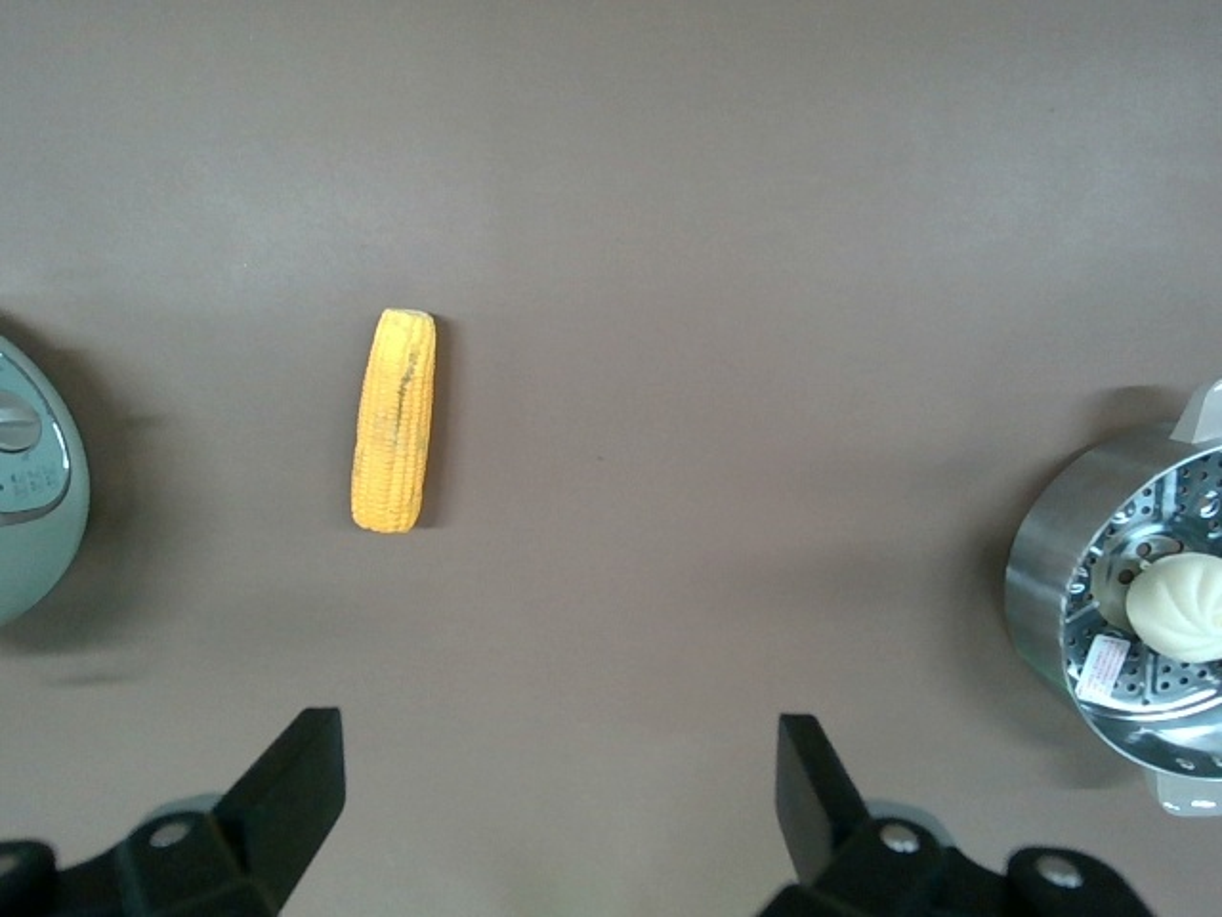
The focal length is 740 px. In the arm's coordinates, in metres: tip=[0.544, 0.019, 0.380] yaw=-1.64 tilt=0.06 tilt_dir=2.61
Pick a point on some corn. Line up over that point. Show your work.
Corn: pixel (396, 392)
Spot straight below the gripper: (610, 453)
Offset right in the image ≈ -0.141 m
Offset up in the image ≈ 0.049 m
Image right, in the arm's axes = (cos(yaw), sin(yaw)) = (cos(-1.64), sin(-1.64)) = (-0.069, -0.998)
Image up, in the arm's axes = (-sin(yaw), cos(yaw)) = (0.998, -0.069)
Move = offset right × image right + offset up × image up = -0.141 × (-0.069, -0.998) + 0.049 × (0.998, -0.069) = (0.059, 0.137) m
Target = tip + move = (0.544, 0.019) + (0.059, 0.137) = (0.603, 0.156) m
Length of the move = √(0.059² + 0.137²) = 0.149 m
Lined up before the move (within 0.02 m)? 0.149 ≥ 0.02, so no
